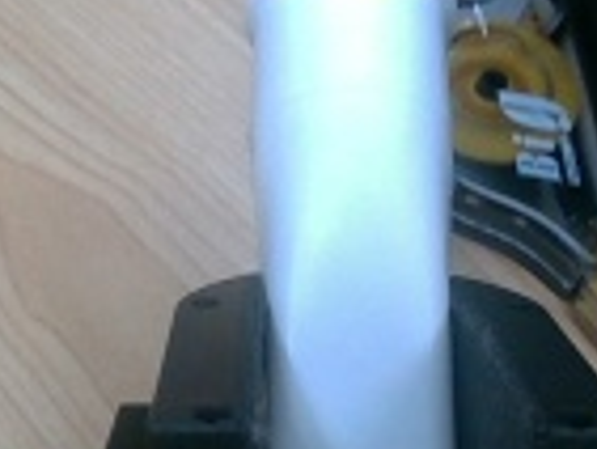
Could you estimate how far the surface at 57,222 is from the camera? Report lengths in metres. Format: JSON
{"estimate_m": 0.159}

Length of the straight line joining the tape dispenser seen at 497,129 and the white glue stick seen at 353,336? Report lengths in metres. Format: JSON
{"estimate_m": 0.074}

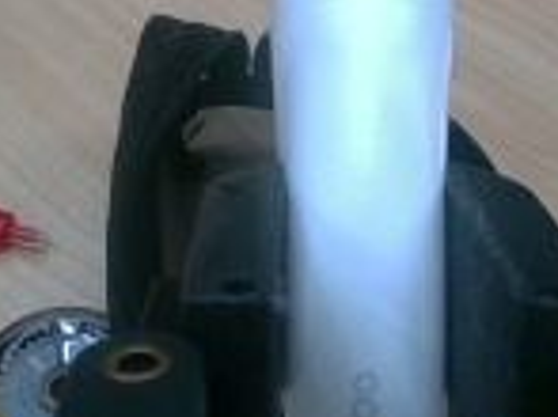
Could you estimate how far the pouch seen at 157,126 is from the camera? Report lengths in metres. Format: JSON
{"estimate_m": 0.194}

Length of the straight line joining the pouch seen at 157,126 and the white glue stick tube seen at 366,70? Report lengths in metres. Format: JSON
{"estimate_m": 0.097}

